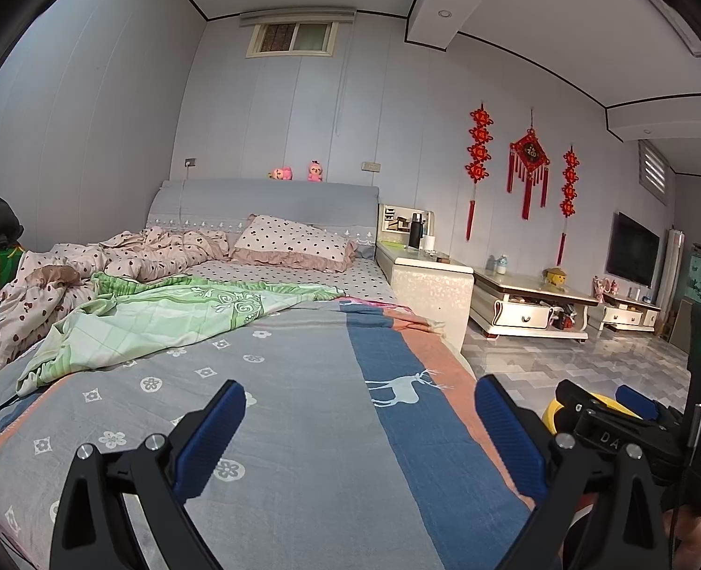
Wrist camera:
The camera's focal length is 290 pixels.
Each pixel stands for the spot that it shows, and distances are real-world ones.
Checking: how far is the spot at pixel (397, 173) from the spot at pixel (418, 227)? Roughly 650 mm.
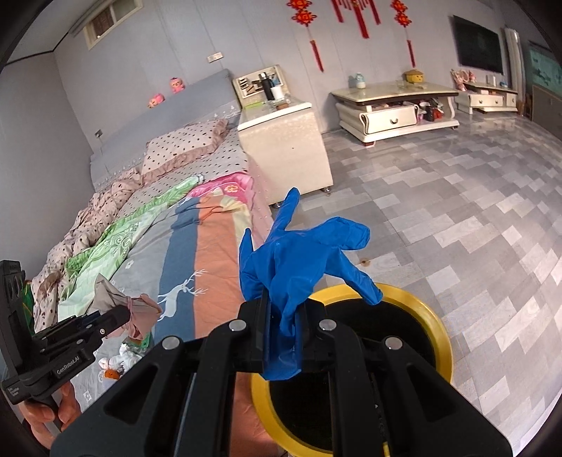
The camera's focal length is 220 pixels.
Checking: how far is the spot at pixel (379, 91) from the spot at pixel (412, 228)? Roughly 1459 mm.
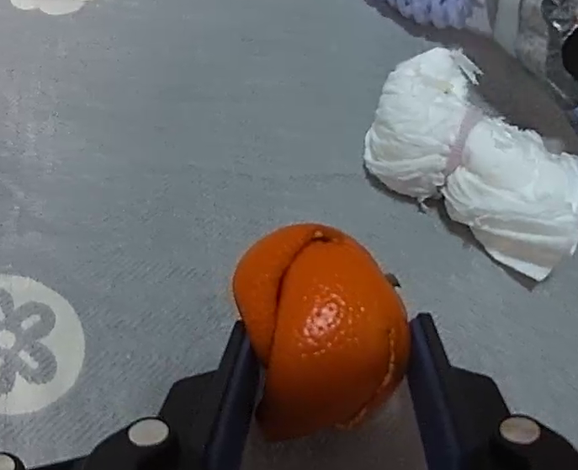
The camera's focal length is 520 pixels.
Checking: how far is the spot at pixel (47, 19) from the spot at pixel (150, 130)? Roughly 80 mm.
